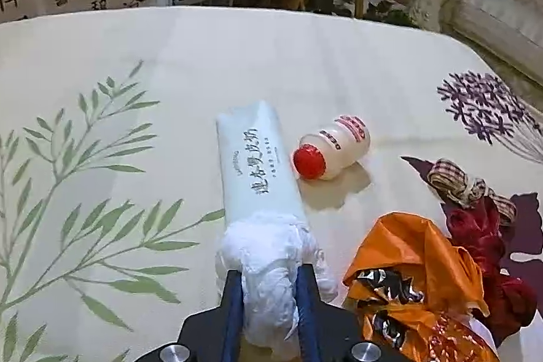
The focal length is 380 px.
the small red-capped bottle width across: 2.3cm
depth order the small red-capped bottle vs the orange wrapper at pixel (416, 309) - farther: the small red-capped bottle
